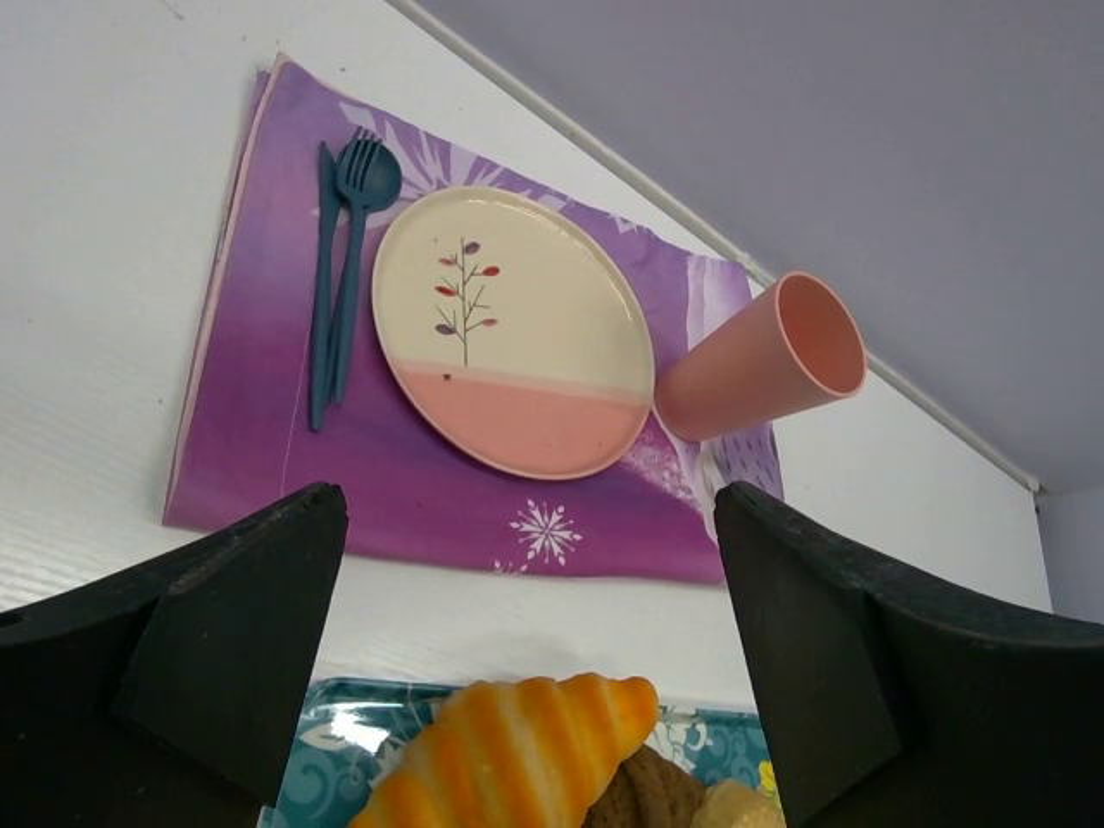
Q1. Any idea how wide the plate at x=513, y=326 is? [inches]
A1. Approximately 8.2 inches.

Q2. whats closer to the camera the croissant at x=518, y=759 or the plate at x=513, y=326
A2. The croissant, by the look of it.

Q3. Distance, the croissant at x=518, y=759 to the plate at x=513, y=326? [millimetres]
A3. They're about 259 millimetres apart.

